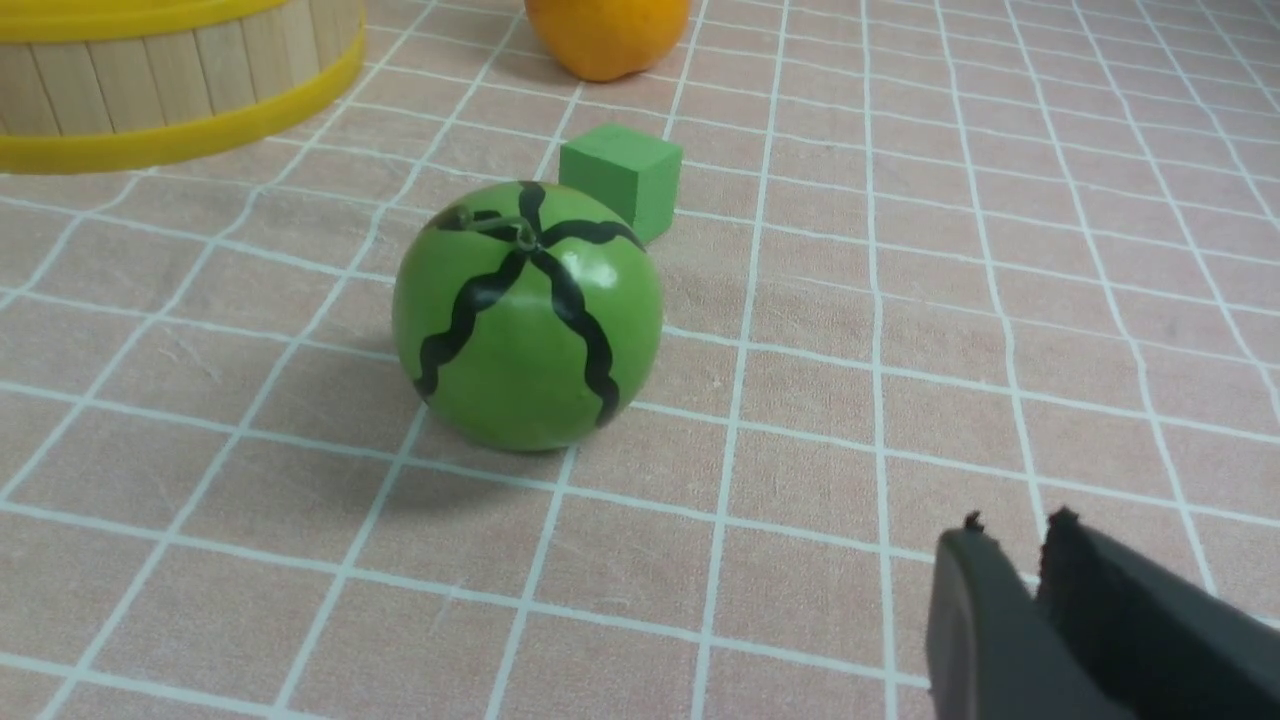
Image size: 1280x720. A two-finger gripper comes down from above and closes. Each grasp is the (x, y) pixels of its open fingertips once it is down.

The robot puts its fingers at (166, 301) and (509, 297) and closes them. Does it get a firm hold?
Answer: No

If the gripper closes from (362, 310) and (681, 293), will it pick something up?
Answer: Yes

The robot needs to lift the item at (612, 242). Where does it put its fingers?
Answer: [[379, 344], [671, 286]]

